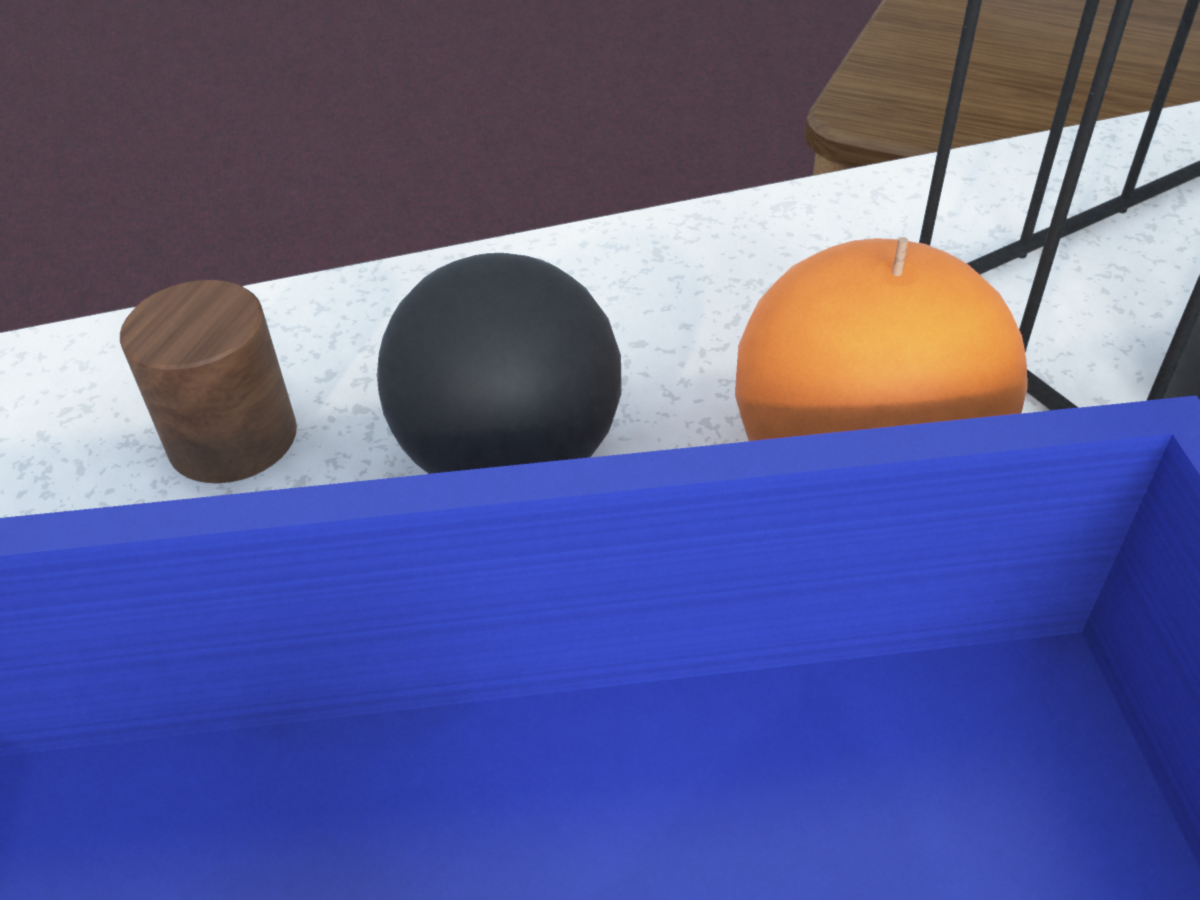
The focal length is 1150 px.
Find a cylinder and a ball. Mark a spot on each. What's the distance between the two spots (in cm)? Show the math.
Cylinder: at (210, 380), depth ≈ 32.0 cm
Ball: at (498, 366), depth ≈ 29.2 cm
Gap in the image plane ≈ 8.2 cm
Depth gap = 32.0 − 29.2 = 2.8 cm
Distance = √(gap in the image plane² + depth gap²) = √(8.2² + 2.8²) = 8.7 cm
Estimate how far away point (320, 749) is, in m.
0.28
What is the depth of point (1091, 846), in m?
0.26
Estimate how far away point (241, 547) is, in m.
0.24
